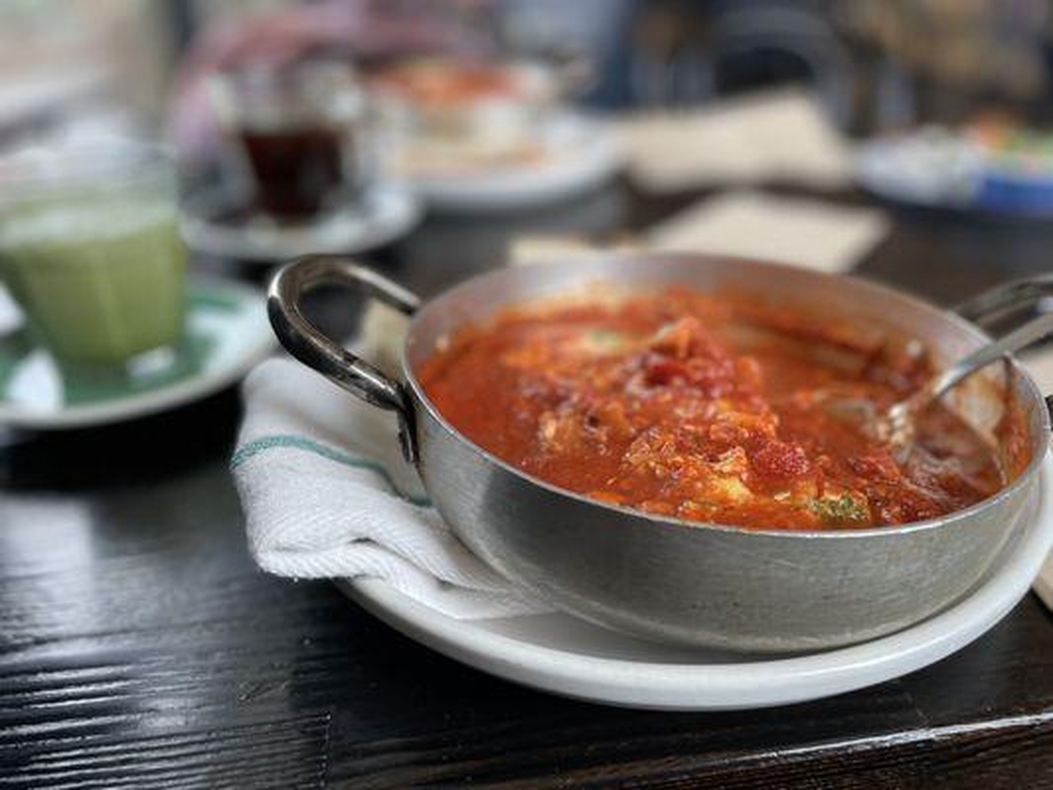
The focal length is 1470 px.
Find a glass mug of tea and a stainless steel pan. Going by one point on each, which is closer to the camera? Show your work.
Glass mug of tea: pixel (299, 135), depth ≈ 76.9 cm
Stainless steel pan: pixel (684, 552), depth ≈ 40.4 cm
Depths: 40.4 < 76.9
Closer to the camera: stainless steel pan
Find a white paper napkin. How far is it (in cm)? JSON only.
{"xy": [739, 232], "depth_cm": 75.3}
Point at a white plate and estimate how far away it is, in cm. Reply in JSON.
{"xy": [708, 674], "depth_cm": 41.2}
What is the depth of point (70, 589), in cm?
48.2
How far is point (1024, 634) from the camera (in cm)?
45.2
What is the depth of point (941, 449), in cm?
48.2
